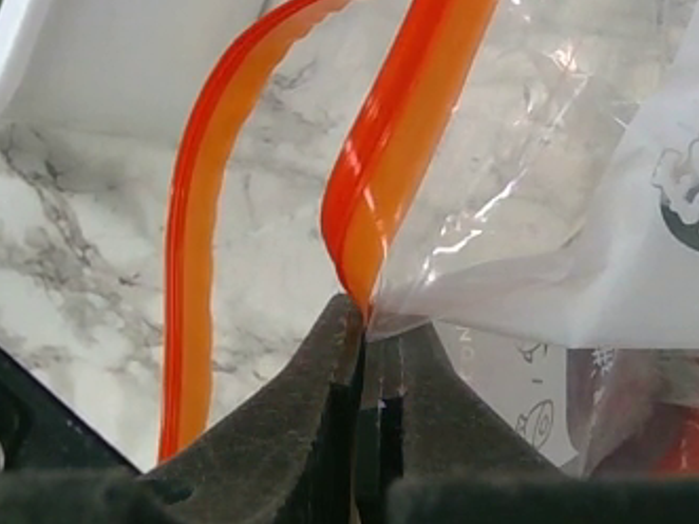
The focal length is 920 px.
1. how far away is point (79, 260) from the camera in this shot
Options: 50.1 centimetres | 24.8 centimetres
50.1 centimetres
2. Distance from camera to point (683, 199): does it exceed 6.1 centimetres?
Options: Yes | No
Yes
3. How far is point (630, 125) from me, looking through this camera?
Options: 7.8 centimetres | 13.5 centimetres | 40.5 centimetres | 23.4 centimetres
13.5 centimetres
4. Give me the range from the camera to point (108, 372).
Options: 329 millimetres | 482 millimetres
482 millimetres
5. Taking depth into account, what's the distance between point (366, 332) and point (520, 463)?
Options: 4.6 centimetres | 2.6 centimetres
4.6 centimetres
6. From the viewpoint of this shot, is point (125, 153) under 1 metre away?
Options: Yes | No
Yes
